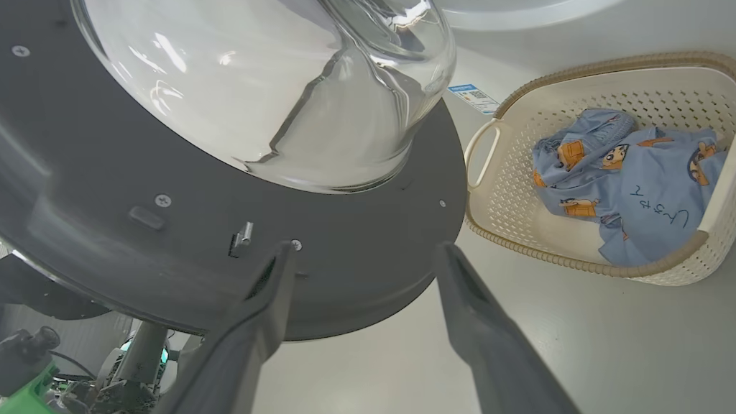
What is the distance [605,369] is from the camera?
15.99 inches

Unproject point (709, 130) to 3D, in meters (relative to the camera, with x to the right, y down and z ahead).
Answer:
(0.336, -0.075, 0.347)

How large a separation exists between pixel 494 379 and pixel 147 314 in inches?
6.27

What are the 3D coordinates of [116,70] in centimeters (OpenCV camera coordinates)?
(-13.9, -7.5, 18.6)

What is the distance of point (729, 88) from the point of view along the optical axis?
30.1 centimetres

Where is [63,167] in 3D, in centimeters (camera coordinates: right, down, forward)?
(-14.5, -1.9, 16.0)

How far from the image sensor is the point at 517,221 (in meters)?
0.52

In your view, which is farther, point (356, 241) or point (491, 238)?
point (491, 238)

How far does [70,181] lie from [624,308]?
516mm

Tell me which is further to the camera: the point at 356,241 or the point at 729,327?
the point at 729,327

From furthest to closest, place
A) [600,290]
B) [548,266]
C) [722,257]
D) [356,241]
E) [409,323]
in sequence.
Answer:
[409,323] > [548,266] > [600,290] > [722,257] > [356,241]

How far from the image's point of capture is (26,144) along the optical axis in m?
0.15

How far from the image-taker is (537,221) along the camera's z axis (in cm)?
53.1

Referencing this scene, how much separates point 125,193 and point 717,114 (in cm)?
49.6

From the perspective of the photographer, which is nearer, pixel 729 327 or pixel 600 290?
pixel 729 327

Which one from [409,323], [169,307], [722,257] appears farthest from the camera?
[409,323]

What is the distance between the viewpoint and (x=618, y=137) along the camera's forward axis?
42.9 centimetres

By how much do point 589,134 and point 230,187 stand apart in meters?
0.44

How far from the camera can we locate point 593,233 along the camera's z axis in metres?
0.46

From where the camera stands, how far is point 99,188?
0.545 feet

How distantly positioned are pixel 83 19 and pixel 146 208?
0.11 m

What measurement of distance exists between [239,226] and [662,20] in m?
0.38

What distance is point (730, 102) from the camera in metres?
0.31
